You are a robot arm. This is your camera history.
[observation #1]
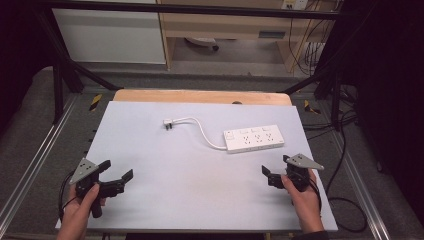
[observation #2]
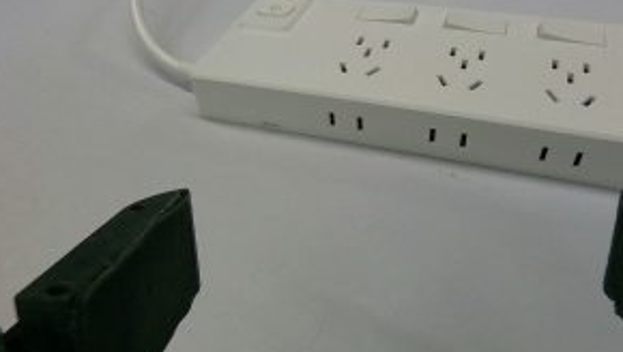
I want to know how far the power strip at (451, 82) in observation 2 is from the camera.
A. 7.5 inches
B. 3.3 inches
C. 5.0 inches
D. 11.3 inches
A
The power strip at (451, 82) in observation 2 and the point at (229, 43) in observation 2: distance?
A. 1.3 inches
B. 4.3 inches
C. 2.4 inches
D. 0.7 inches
B
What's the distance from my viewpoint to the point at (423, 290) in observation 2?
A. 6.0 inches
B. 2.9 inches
A
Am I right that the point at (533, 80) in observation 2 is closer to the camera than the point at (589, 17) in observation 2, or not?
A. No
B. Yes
B
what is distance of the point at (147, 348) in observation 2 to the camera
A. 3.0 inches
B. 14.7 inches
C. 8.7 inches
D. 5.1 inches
A
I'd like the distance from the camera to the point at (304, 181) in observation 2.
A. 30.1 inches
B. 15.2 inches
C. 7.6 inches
C
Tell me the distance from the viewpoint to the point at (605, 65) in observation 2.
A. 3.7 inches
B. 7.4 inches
B
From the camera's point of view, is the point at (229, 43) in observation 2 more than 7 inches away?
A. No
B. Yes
B
